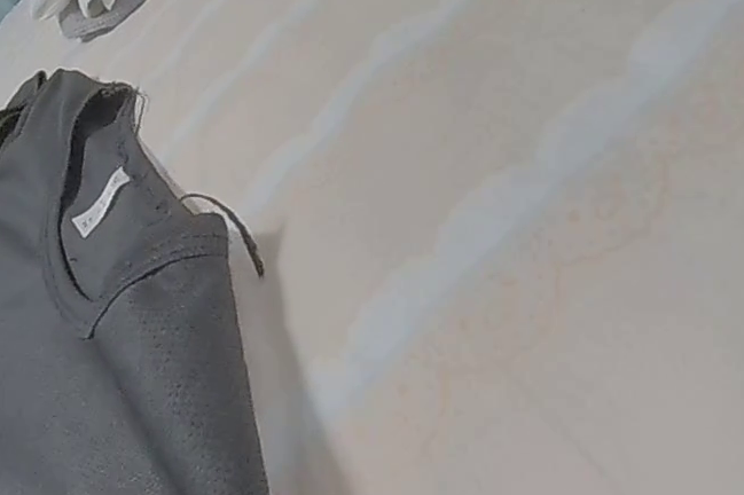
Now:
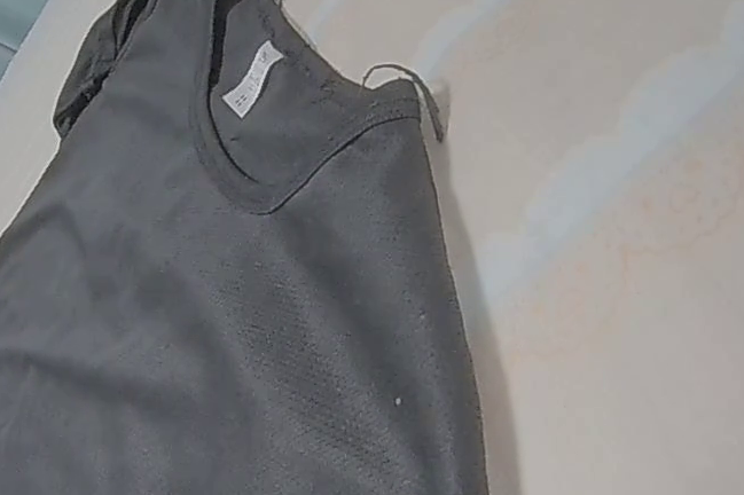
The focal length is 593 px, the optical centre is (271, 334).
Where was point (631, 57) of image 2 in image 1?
[449, 179]
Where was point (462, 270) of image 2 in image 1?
[285, 398]
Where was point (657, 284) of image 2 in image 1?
[475, 404]
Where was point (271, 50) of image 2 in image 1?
[121, 174]
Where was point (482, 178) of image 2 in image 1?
[306, 303]
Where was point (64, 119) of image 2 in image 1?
out of view
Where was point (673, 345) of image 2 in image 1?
[493, 466]
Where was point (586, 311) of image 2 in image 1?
[405, 435]
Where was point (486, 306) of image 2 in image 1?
[308, 434]
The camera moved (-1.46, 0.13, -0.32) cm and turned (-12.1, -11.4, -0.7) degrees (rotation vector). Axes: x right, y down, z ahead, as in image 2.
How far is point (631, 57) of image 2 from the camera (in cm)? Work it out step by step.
Match in image 1: (449, 179)
Lens distortion: too large to triangulate
Depth by eye ≈ 11.2 cm
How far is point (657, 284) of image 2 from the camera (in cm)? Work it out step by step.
Match in image 1: (475, 404)
Lens distortion: too large to triangulate
Depth by eye ≈ 9.7 cm
